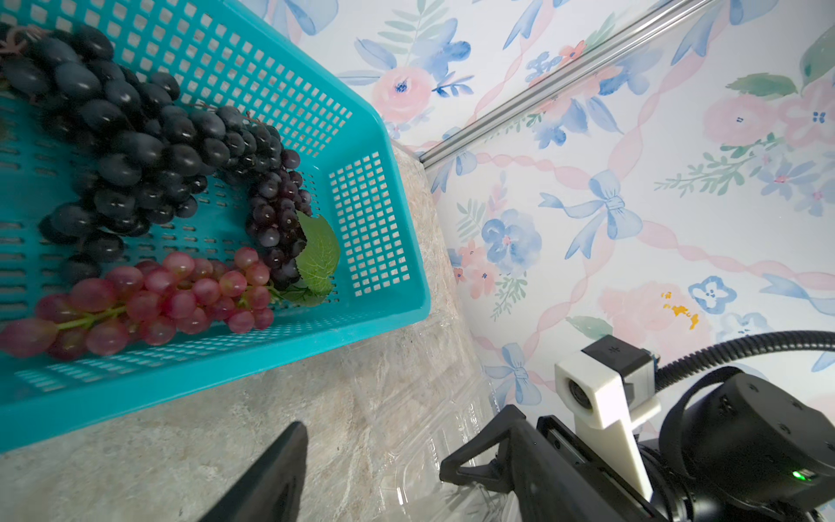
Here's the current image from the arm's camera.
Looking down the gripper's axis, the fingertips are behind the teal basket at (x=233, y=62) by 9.4 inches.
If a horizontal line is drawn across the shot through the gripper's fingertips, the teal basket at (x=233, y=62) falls above it.
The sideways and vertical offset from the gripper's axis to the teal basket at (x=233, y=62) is 6.1 inches left and 4.8 inches up.
